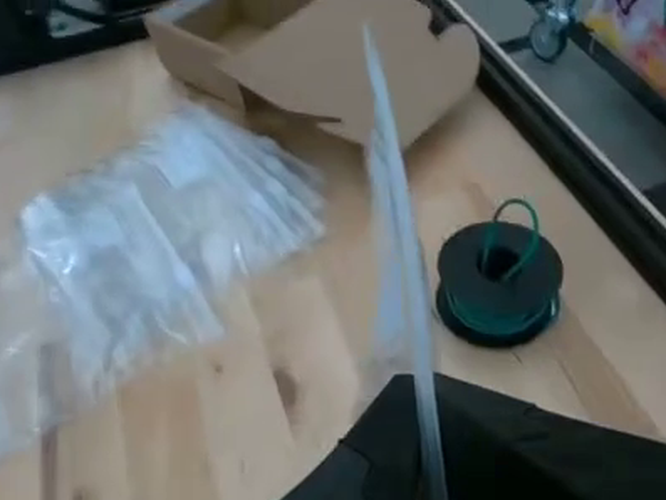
* **gripper opening for the spool:** 2.9 in
* **depth reading for the spool:** 12.0 in
